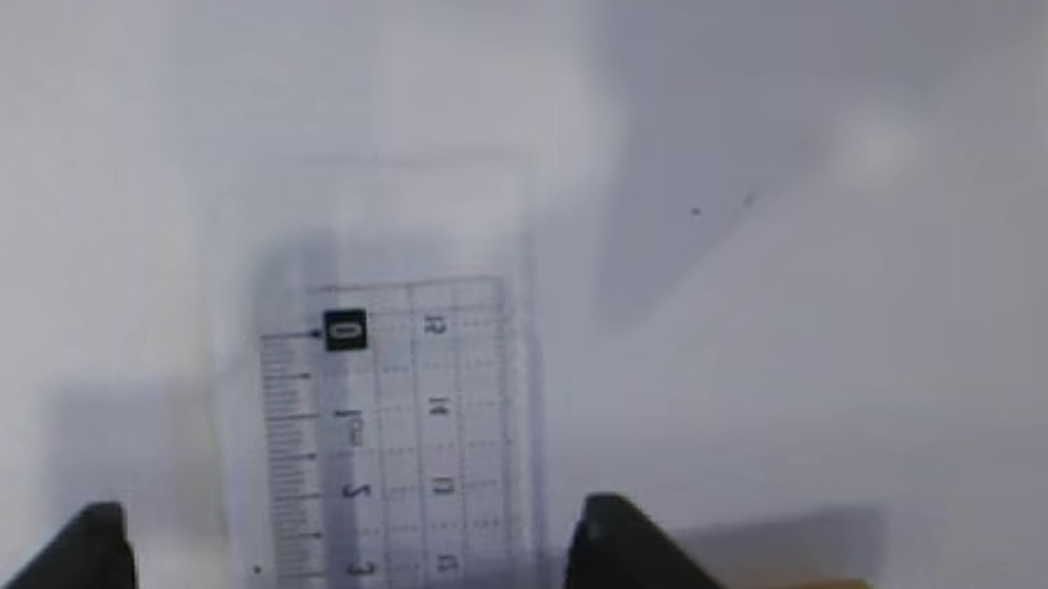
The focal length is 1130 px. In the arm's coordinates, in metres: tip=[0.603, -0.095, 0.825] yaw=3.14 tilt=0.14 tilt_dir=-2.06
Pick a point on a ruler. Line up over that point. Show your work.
Ruler: pixel (404, 555)
Spot straight below the gripper: (328, 409)
Offset right in the picture ≈ 0.010 m
Offset up in the picture ≈ -0.020 m
Picture right, in the arm's axes = (cos(yaw), sin(yaw)) = (cos(3.14), sin(3.14)) = (-1.000, 0.002)
Picture up, in the arm's axes = (-sin(yaw), cos(yaw)) = (-0.002, -1.000)
Move = offset right × picture right + offset up × picture up = 0.010 × (-1.000, 0.002) + (-0.020) × (-0.002, -1.000) = (-0.010, 0.020) m
Goal = tip + move = (0.603, -0.095) + (-0.010, 0.020) = (0.593, -0.075) m
Distance to move = √((-0.010)² + 0.020²) = 0.022 m
Already lined up (within 0.02 m)? 0.022 ≥ 0.02, so no
